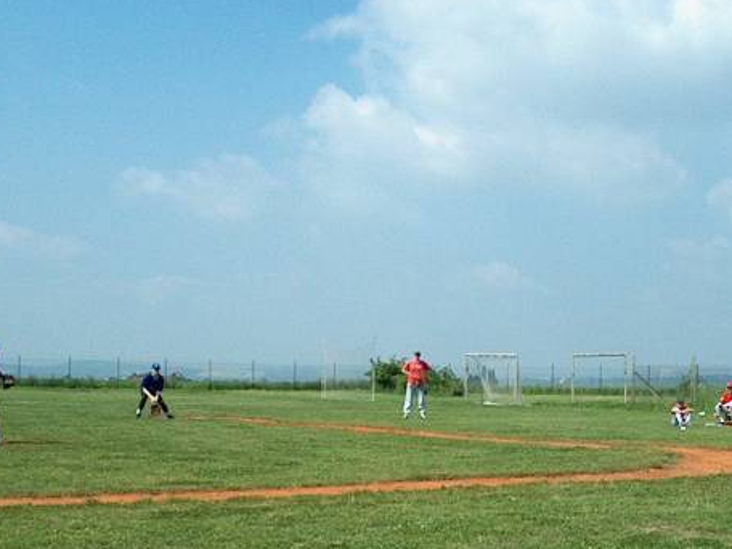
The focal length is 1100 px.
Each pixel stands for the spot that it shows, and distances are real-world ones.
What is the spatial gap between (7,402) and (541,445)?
2795cm

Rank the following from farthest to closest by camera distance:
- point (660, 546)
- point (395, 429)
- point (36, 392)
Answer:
point (36, 392) > point (395, 429) > point (660, 546)

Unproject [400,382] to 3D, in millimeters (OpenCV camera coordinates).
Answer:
(1881, 5912, 59587)

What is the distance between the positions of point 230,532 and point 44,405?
31985mm

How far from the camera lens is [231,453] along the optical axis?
1798 centimetres

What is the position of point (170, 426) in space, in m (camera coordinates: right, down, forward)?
(-4.67, 3.67, 26.79)

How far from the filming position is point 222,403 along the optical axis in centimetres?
4621

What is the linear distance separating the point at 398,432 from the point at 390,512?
14.6 metres

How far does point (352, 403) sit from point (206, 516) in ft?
130

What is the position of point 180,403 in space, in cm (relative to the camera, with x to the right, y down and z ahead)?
(-756, 533, 4562)

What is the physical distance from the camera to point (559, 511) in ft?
33.9

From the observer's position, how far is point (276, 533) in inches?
359

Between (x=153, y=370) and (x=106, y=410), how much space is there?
7.07m

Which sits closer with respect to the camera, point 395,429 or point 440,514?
point 440,514

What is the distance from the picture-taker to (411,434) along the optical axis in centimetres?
2432

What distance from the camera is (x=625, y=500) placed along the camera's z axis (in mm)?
11213

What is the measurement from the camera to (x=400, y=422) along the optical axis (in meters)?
29.9

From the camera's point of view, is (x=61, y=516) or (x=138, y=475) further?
(x=138, y=475)

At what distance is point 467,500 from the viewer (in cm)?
1133

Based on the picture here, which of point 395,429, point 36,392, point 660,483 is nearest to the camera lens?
point 660,483

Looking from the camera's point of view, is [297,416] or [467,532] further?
[297,416]

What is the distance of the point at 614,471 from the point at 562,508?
4572 millimetres

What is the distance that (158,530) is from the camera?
9427 millimetres
